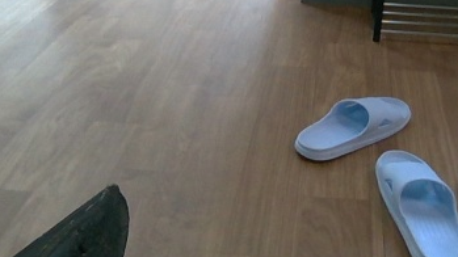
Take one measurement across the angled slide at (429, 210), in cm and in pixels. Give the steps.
Physical size: about 9.6 cm
Opposite edges: (398, 226), (455, 199)
Size in the image = sqrt((455 - 398)^2 + (226 - 199)^2) = 63 px
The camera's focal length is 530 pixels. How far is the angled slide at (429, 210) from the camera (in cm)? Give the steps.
Distance from the camera = focal length * physical size / size in the image = 530 * 9.6 / 63 = 80.8 cm
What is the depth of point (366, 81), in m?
1.105
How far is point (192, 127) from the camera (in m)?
0.974
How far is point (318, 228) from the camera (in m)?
0.765
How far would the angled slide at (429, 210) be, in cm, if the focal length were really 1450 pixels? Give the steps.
Distance from the camera = focal length * physical size / size in the image = 1450 * 9.6 / 63 = 221.0 cm
